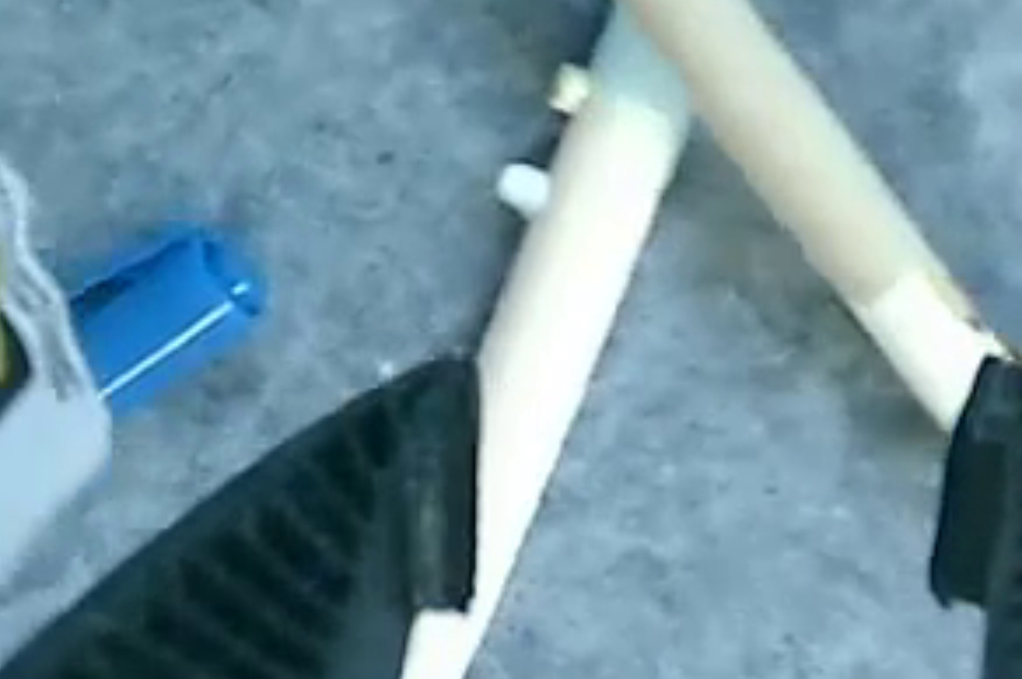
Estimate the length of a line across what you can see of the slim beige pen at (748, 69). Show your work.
Actual size: about 1.2 cm
Edges: (693, 112), (782, 45)
Apparent size = sqrt((782 - 693)^2 + (112 - 45)^2) = 111 px
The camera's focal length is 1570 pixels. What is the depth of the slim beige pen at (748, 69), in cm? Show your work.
Distance from the camera = focal length * actual size / apparent size = 1570 * 1.2 / 111 = 17.0 cm
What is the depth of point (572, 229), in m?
0.18
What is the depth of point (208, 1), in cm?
17.4
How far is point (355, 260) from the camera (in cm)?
17.9
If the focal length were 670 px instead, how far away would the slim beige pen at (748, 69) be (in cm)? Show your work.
Distance from the camera = focal length * actual size / apparent size = 670 * 1.2 / 111 = 7.2 cm
